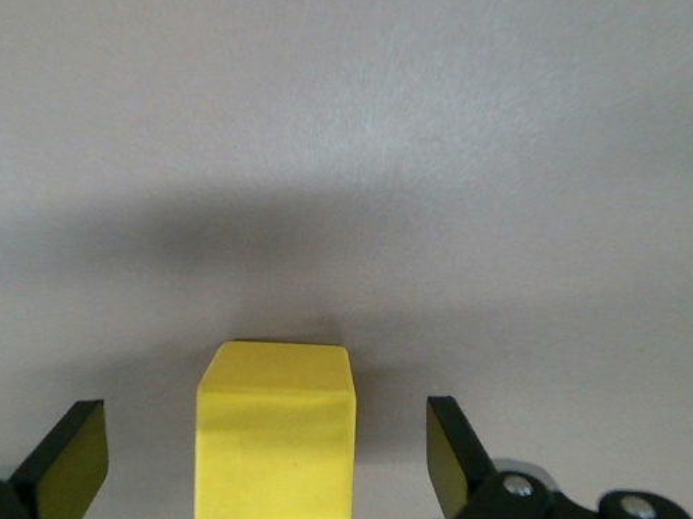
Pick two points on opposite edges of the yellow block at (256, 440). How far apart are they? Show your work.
Physical span ≈ 4.8 cm
Edge pixels: (195, 438), (355, 445)
Apparent span = √((355 − 195)² + (445 − 438)²) = 160 px
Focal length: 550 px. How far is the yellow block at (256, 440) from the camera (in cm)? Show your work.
Depth = focal length × physical span / apparent span = 550 × 4.8 / 160 = 16.5 cm
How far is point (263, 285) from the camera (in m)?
0.210
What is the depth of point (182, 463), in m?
0.216
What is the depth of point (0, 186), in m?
0.211
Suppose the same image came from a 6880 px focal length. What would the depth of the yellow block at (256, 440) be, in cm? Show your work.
Depth = focal length × physical span / apparent span = 6880 × 4.8 / 160 = 206.4 cm
